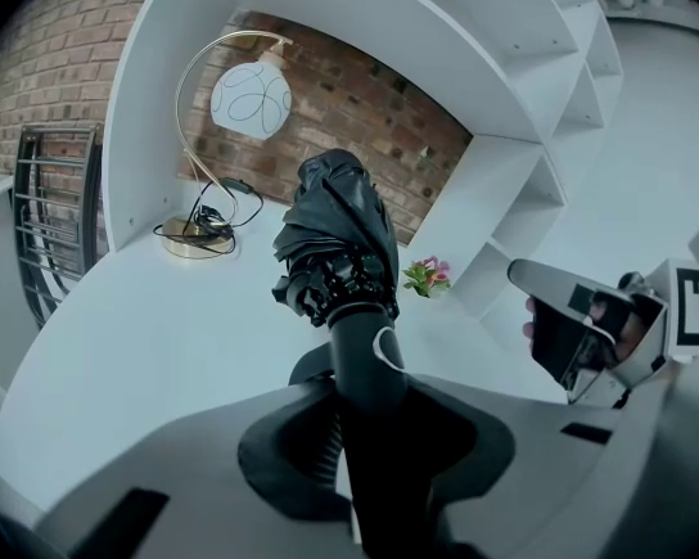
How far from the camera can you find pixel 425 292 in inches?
16.79

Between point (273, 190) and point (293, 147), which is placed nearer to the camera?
point (293, 147)

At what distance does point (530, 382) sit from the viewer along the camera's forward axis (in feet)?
1.600

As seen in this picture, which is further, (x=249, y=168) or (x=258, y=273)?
(x=249, y=168)

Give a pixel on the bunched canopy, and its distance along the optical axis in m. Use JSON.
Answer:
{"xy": [337, 244], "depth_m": 0.111}

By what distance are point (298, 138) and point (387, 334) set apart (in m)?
0.554

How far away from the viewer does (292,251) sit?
116 millimetres

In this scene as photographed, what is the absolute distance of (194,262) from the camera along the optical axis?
30.4 cm

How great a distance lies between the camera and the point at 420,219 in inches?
26.61

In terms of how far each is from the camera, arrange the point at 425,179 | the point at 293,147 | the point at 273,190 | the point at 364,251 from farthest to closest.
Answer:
the point at 425,179 → the point at 273,190 → the point at 293,147 → the point at 364,251

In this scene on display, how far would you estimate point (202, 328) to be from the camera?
0.227 m

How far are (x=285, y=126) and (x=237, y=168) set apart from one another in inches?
6.81

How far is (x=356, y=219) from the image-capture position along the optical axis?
110mm

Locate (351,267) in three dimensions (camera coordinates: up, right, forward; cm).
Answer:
(0.6, 0.1, 10.8)

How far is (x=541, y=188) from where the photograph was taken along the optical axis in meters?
0.391

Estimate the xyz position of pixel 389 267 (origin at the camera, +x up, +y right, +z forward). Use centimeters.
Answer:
(0.7, 2.4, 11.3)

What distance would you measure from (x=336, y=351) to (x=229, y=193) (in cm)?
38.5

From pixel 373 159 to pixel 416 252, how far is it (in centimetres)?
31.4
